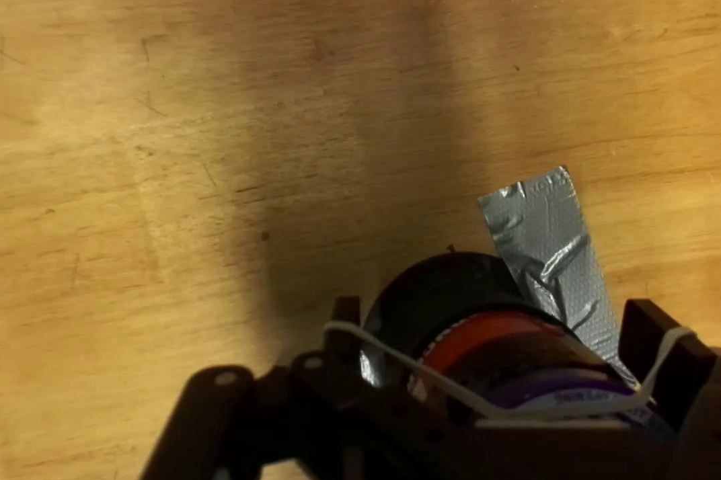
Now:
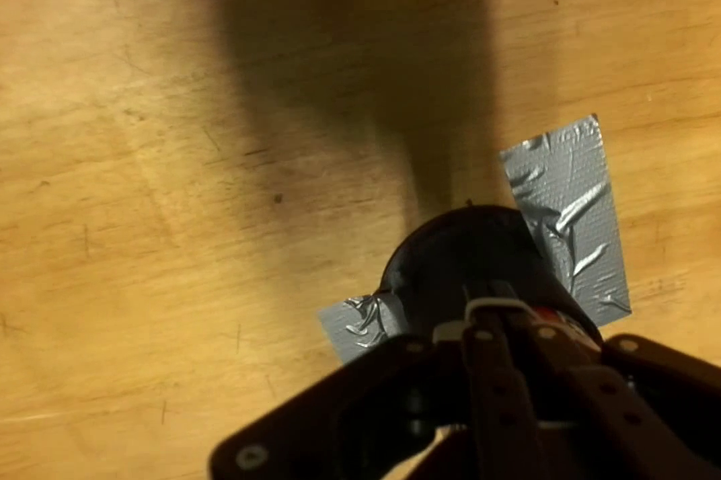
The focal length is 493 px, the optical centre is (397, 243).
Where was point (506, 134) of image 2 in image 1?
[483, 182]
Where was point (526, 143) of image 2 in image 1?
[502, 190]
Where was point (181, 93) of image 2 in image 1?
[189, 133]
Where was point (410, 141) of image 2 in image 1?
[392, 184]
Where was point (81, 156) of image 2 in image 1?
[89, 186]
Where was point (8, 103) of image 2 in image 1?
[37, 135]
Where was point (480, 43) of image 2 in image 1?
[453, 99]
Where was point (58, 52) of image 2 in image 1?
[90, 94]
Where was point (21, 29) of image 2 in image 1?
[65, 75]
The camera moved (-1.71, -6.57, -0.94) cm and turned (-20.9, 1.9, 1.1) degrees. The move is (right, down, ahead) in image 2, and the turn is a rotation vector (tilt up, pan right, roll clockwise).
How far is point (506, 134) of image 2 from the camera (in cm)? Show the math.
Match in image 1: (483, 182)
Lens distortion: small
Without the rotation = (483, 182) rotated by (20.9, -1.9, -1.1) degrees = (472, -19)
Disparity in y = -19 - 134 = -153 px
Pixels from centre = -19 - 243 = -262 px
Depth = (focal length × move down - pixels from centre × move ahead) / disparity = (493 × (-6.57) - (-262) × (-0.94)) / (-153) = (-3239.01 - 246.28) / (-153) = -3485.29 / (-153) = 22.8 cm
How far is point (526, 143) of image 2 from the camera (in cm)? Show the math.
Match in image 1: (502, 190)
Lens distortion: small
Without the rotation = (502, 190) rotated by (20.9, -1.9, -1.1) degrees = (493, -10)
Disparity in y = -10 - 143 = -153 px
Pixels from centre = -10 - 243 = -253 px
Depth = (focal length × move down - pixels from centre × move ahead) / disparity = (493 × (-6.57) - (-253) × (-0.94)) / (-153) = (-3239.01 - 237.82) / (-153) = -3476.83 / (-153) = 22.7 cm
